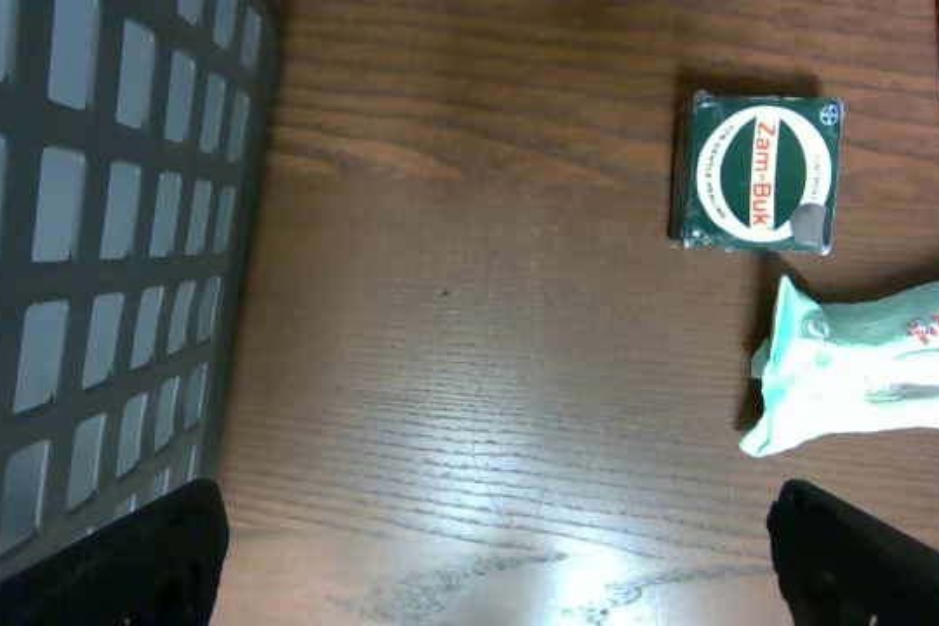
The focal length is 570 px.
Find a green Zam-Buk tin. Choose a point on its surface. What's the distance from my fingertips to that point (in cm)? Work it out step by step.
Where the fingertips would meet: pixel (486, 514), depth: about 9.5 cm
Green Zam-Buk tin: pixel (757, 162), depth: about 23.1 cm
Forward = object depth - fingertip depth = 23.1 - 9.5 = 13.6 cm
Right of the fingertips: about 11.0 cm
Down from the fingertips: about -9.6 cm
Distance = sqrt(forward^2 + right^2 + down^2) = sqrt(13.6^2 + 11.0^2 + (-9.6)^2) = 20.0 cm
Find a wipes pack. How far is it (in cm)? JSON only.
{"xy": [915, 359], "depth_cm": 22.4}
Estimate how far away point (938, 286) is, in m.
0.239
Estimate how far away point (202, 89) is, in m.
0.195
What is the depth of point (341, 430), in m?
0.282
